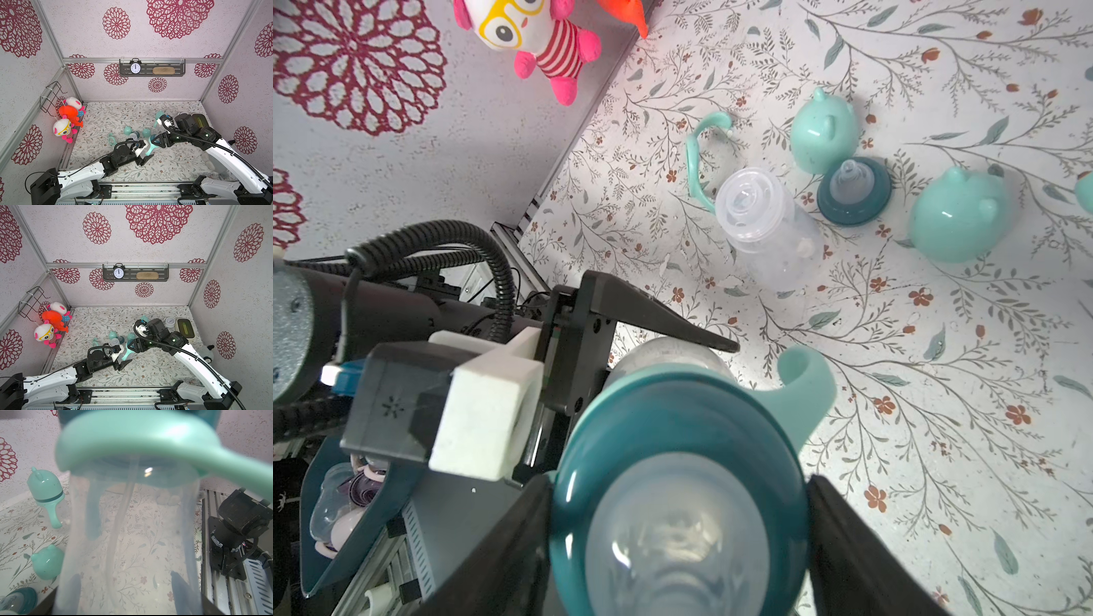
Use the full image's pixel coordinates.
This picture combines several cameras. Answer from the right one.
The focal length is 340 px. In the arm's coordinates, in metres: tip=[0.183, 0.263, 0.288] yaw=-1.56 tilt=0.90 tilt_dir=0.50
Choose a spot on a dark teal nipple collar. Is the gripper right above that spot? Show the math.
Dark teal nipple collar: at (671, 420)
Spot straight below the gripper: (681, 498)
Error right in the image ≈ 0.009 m, after correcting for the viewing angle (in raw pixels, the point is left of the landing spot)
Error up in the image ≈ 0.020 m
Image right, in the arm's axes = (cos(yaw), sin(yaw)) = (cos(-1.56), sin(-1.56)) = (0.011, -1.000)
Image up, in the arm's axes = (-sin(yaw), cos(yaw)) = (1.000, 0.011)
Move = error right * image right + error up * image up = 0.009 * (0.011, -1.000) + 0.020 * (1.000, 0.011) = (0.020, -0.009) m
Target = tip + move = (0.183, 0.263) + (0.020, -0.009) = (0.203, 0.254) m
Length of the move = sqrt(0.020^2 + (-0.009)^2) = 0.022 m
Lined up (within 0.02 m)? 0.022 >= 0.02, so no
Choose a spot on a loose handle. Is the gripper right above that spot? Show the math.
Loose handle: at (694, 155)
Spot straight below the gripper: (681, 498)
Error right in the image ≈ -0.104 m, after correcting for the viewing angle (in raw pixels, the point is right of the landing spot)
Error up in the image ≈ 0.287 m
Image right, in the arm's axes = (cos(yaw), sin(yaw)) = (cos(-1.56), sin(-1.56)) = (0.011, -1.000)
Image up, in the arm's axes = (-sin(yaw), cos(yaw)) = (1.000, 0.011)
Move = error right * image right + error up * image up = -0.104 * (0.011, -1.000) + 0.287 * (1.000, 0.011) = (0.286, 0.107) m
Target = tip + move = (0.183, 0.263) + (0.286, 0.107) = (0.469, 0.370) m
Length of the move = sqrt(0.286^2 + 0.107^2) = 0.305 m
Lined up (within 0.02 m)? 0.305 >= 0.02, so no
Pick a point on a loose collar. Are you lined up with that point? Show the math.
Loose collar: at (855, 193)
Spot straight below the gripper: (681, 498)
Error right in the image ≈ 0.050 m
Error up in the image ≈ 0.211 m
Image right, in the arm's axes = (cos(yaw), sin(yaw)) = (cos(-1.56), sin(-1.56)) = (0.011, -1.000)
Image up, in the arm's axes = (-sin(yaw), cos(yaw)) = (1.000, 0.011)
Move = error right * image right + error up * image up = 0.050 * (0.011, -1.000) + 0.211 * (1.000, 0.011) = (0.212, -0.048) m
Target = tip + move = (0.183, 0.263) + (0.212, -0.048) = (0.395, 0.215) m
Length of the move = sqrt(0.212^2 + (-0.048)^2) = 0.217 m
Lined up (within 0.02 m)? 0.217 >= 0.02, so no
